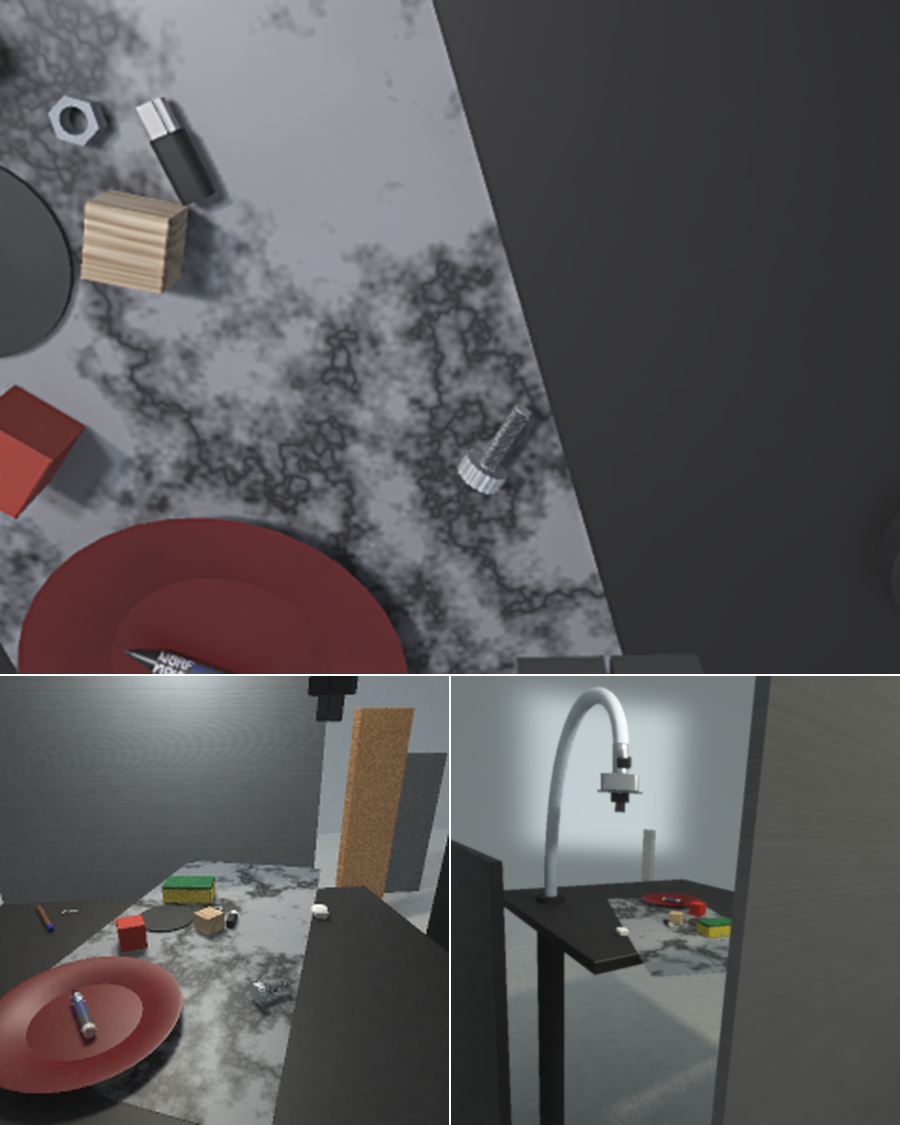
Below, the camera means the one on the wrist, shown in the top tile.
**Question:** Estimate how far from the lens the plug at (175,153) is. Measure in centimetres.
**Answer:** 39.0 centimetres

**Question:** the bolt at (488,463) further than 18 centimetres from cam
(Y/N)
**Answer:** Y

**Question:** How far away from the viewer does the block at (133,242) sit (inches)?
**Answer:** 15.3 inches

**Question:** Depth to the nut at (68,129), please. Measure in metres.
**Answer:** 0.394 metres

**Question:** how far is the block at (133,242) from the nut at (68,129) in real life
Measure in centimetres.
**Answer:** 6.0 centimetres

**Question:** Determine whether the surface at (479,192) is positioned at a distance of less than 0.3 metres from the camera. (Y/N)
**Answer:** N

